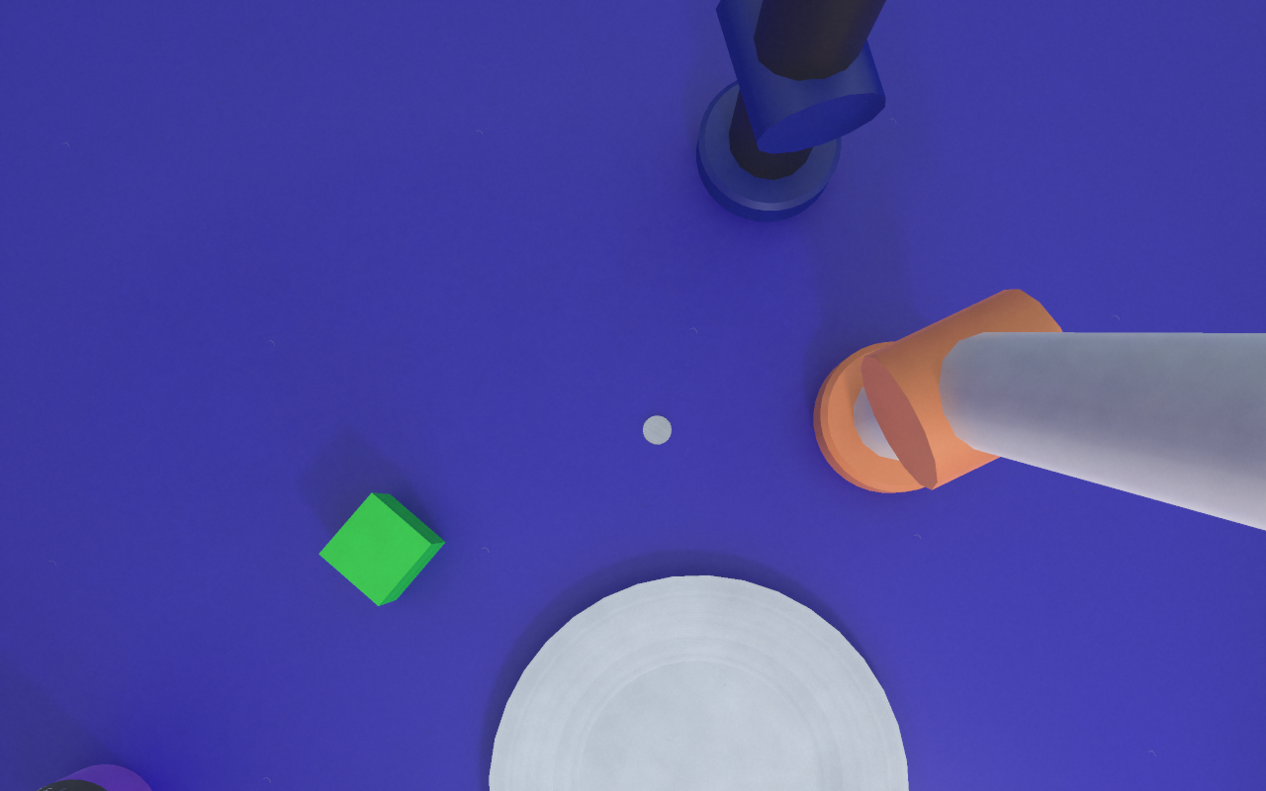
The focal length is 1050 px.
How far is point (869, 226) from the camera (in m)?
0.73
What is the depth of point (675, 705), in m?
0.69
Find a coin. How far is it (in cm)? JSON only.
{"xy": [657, 429], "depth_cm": 71.3}
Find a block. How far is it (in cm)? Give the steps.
Position in the image: (382, 548)
Endpoints: (352, 582), (412, 513)
Apparent size = √((412 - 352)² + (582 - 513)²) = 91 px
Actual size ≈ 5.6 cm
Distance = focal length · actual size / apparent size = 1050 · 5.6 / 91 = 64.6 cm
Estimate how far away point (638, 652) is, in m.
0.69
